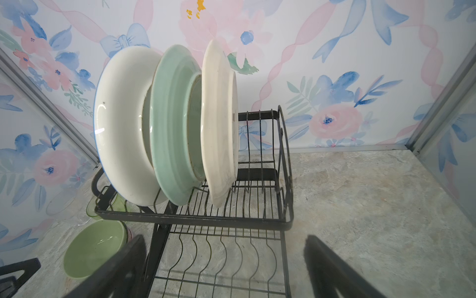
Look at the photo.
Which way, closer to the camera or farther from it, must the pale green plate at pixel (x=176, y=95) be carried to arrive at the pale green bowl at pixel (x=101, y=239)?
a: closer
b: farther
b: farther
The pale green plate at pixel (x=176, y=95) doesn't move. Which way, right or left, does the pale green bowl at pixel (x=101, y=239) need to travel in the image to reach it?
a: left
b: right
b: right
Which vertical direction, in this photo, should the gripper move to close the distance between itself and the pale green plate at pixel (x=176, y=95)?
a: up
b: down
a: up
